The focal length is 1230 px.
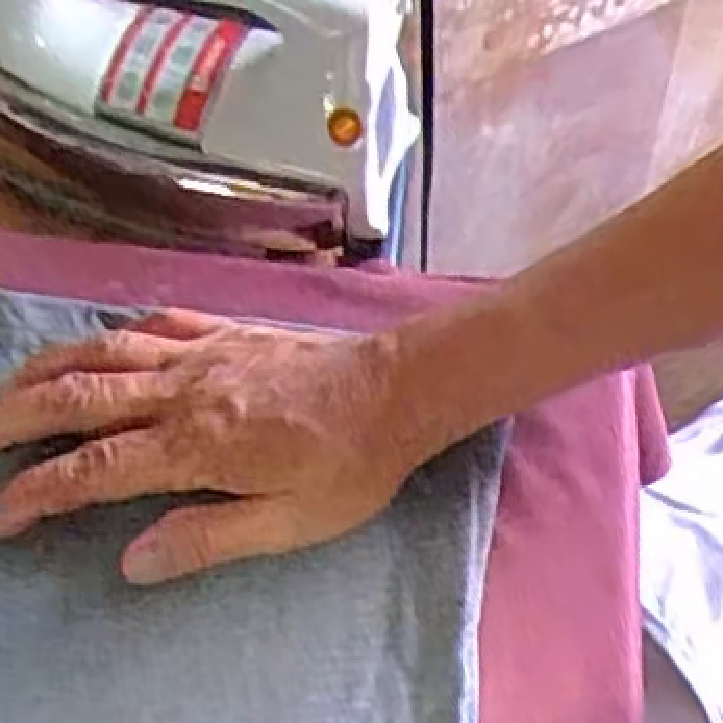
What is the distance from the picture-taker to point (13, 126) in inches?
21.28

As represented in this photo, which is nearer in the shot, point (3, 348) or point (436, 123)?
point (3, 348)

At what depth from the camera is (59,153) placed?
542 mm

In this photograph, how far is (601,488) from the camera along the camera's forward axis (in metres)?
0.452

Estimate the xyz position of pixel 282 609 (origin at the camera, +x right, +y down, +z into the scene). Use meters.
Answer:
(-0.027, 0.084, 0.415)

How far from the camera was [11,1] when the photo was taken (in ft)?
1.696

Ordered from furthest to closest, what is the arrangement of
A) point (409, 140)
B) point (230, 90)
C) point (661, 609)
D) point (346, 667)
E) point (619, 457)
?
point (661, 609) → point (409, 140) → point (230, 90) → point (619, 457) → point (346, 667)

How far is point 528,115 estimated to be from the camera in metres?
0.727

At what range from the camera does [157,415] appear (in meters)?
0.426

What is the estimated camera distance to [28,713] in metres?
0.390

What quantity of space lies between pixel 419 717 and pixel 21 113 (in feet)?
1.010

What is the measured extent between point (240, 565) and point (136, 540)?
0.118ft

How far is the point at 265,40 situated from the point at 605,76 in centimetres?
28.2

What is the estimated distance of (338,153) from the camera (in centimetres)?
51.5

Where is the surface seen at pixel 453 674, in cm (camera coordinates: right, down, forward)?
(3.1, 10.5, 40.5)

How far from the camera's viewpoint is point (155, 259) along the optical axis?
503 millimetres

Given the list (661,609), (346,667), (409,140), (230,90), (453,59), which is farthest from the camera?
(661,609)

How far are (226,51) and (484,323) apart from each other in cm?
19.0

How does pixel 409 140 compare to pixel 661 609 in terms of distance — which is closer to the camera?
pixel 409 140

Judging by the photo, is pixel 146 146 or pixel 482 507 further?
pixel 146 146

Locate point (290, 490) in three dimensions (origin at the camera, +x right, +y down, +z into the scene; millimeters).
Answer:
(-24, 44, 419)

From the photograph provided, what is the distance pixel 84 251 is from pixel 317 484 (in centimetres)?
15.5

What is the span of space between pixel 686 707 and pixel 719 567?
4.27 inches
